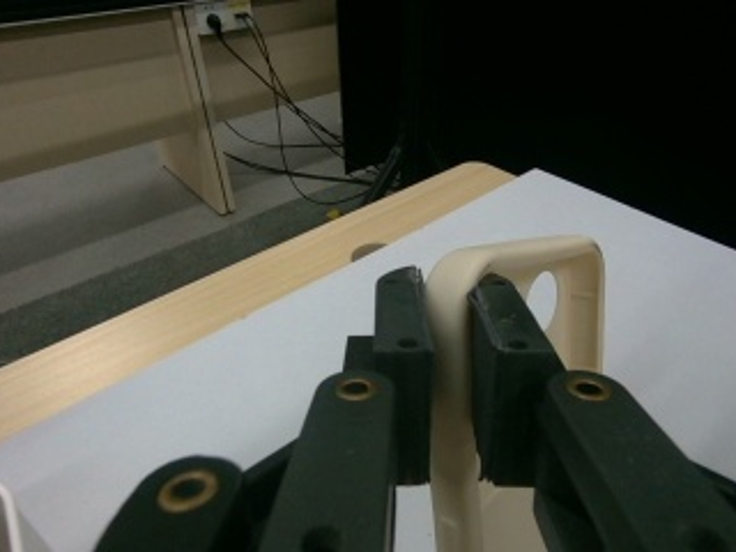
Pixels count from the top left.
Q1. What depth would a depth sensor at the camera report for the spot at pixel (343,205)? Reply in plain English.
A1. Roughly 1.83 metres.

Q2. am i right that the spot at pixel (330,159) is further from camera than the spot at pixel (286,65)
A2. Yes

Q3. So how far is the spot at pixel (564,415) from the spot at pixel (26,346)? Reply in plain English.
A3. The distance is about 1.58 metres.

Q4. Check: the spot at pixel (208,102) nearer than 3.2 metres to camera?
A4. Yes

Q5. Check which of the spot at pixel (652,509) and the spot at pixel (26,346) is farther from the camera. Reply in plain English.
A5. The spot at pixel (26,346) sits farther back.

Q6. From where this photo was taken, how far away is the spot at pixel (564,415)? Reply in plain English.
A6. Approximately 0.06 metres.

